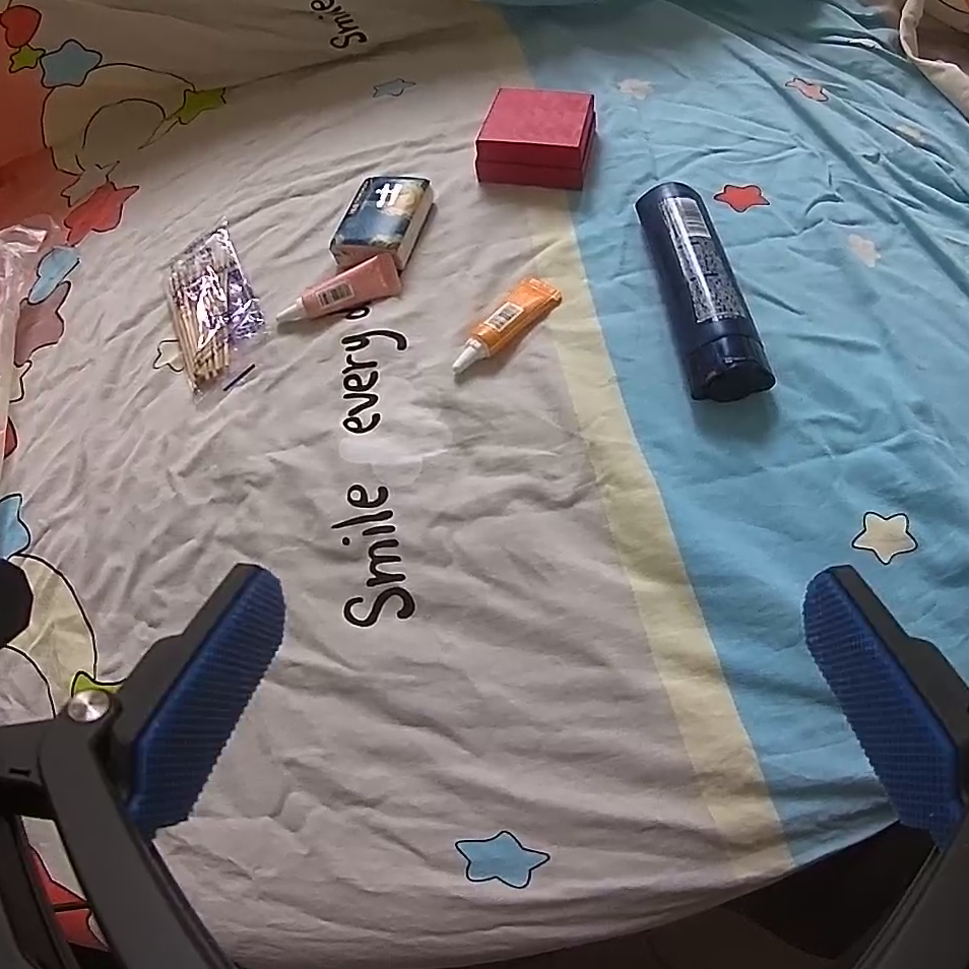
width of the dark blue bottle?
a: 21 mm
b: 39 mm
b
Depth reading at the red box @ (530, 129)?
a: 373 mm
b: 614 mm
a
